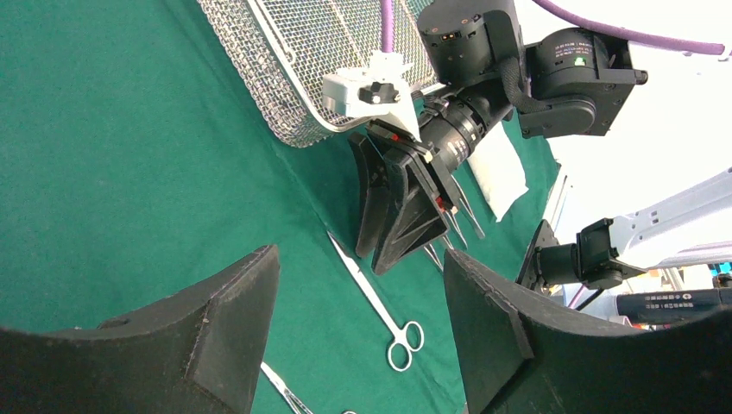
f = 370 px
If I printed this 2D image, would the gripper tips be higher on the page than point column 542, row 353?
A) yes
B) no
A) yes
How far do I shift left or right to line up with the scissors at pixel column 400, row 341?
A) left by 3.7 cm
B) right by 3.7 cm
B) right by 3.7 cm
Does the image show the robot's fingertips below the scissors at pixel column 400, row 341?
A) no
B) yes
A) no
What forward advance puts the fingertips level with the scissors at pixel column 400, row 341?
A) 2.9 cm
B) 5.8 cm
B) 5.8 cm
